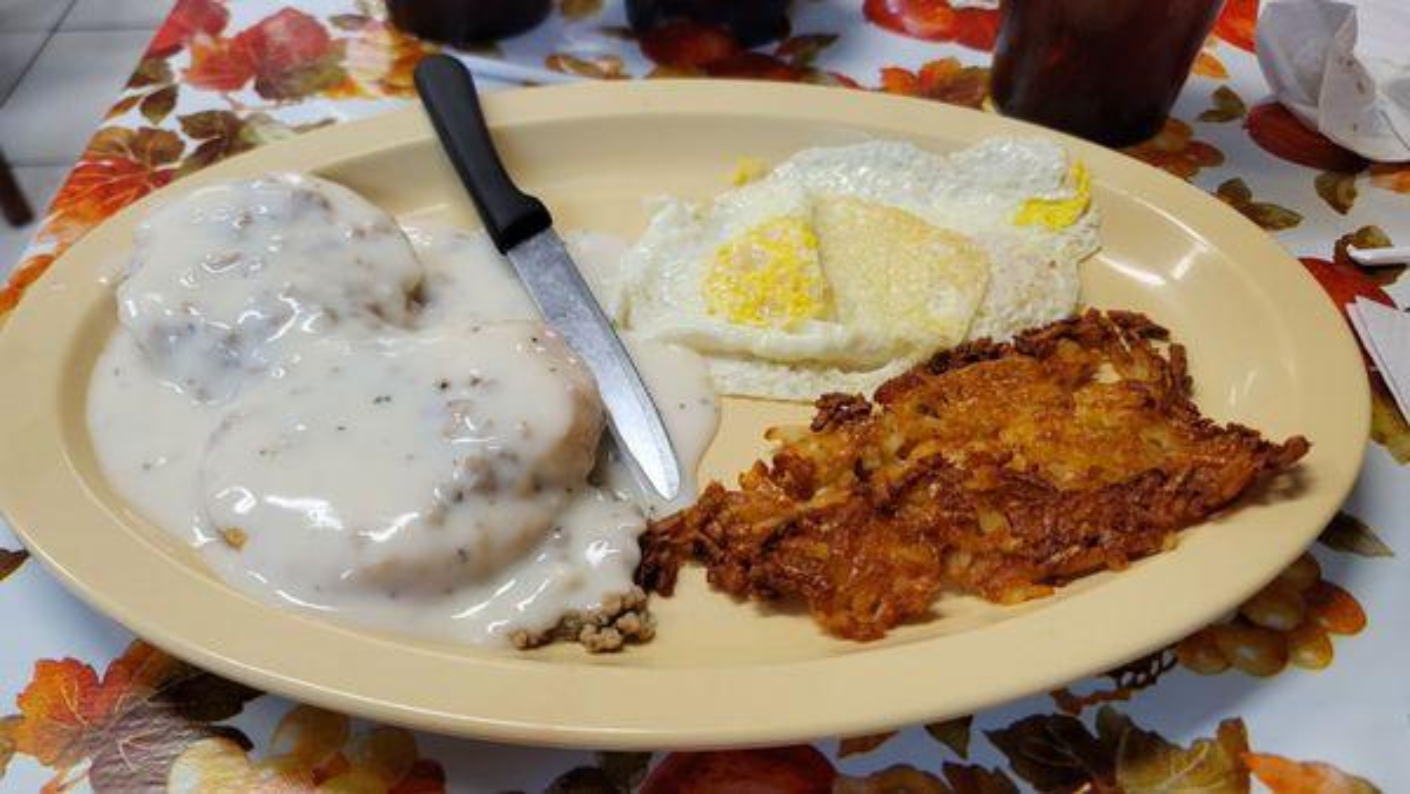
Is the egg yolk at (769, 276) more than 20 millimetres in width? Answer yes or no.
Answer:
yes
Give the true size of the fried egg at (863, 261) along its longest axis. Measure in mm. Number only.
Answer:
140
